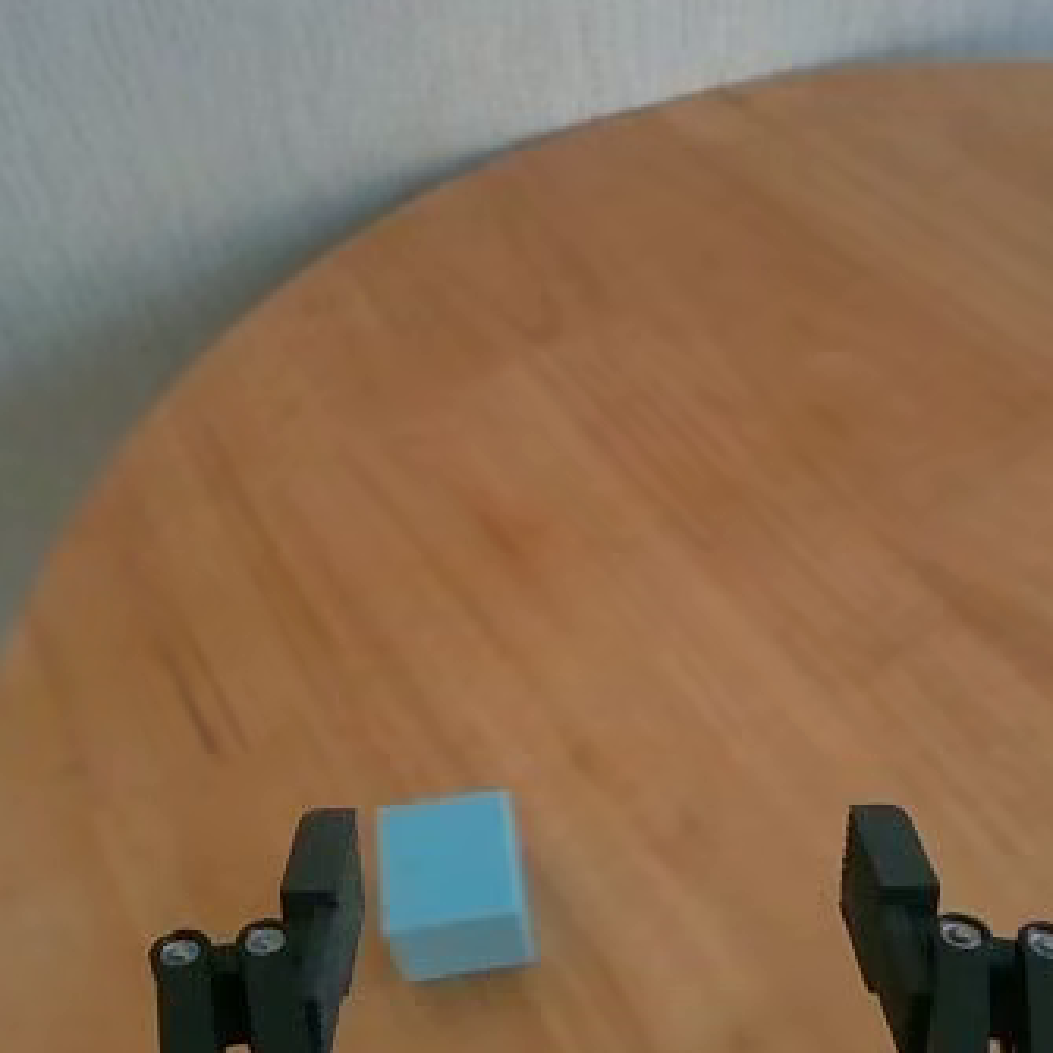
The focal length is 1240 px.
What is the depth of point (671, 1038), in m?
0.273
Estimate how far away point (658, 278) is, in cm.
44.7
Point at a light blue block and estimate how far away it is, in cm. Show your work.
Location: (454, 887)
Opposite edges: (437, 802), (462, 973)
Apparent span = √((462 - 437)² + (973 - 802)²) = 173 px
True span ≈ 4.0 cm
Distance = focal length · true span / apparent span = 1240 · 4.0 / 173 = 28.7 cm
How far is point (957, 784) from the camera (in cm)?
30.4
